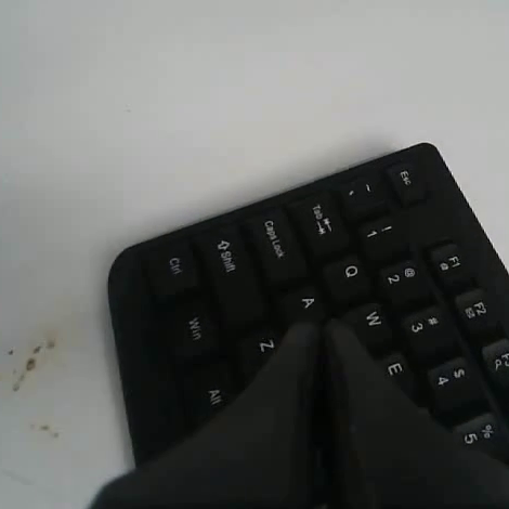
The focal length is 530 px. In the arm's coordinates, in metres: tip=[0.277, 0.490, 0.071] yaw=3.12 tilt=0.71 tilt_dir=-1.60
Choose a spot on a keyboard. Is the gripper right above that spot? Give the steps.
Keyboard: at (377, 246)
Where the gripper would land: (311, 406)
Offset right in the picture ≈ 0.024 m
Offset up in the picture ≈ 0.057 m
Picture right, in the arm's axes = (cos(yaw), sin(yaw)) = (cos(3.12), sin(3.12)) = (-1.000, 0.022)
Picture up, in the arm's axes = (-sin(yaw), cos(yaw)) = (-0.022, -1.000)
Move = offset right × picture right + offset up × picture up = 0.024 × (-1.000, 0.022) + 0.057 × (-0.022, -1.000) = (-0.025, -0.056) m
Target = tip + move = (0.277, 0.490) + (-0.025, -0.056) = (0.252, 0.434) m
Distance to move = √((-0.025)² + (-0.056)²) = 0.061 m
Lined up (within 0.02 m)? 0.061 ≥ 0.02, so no
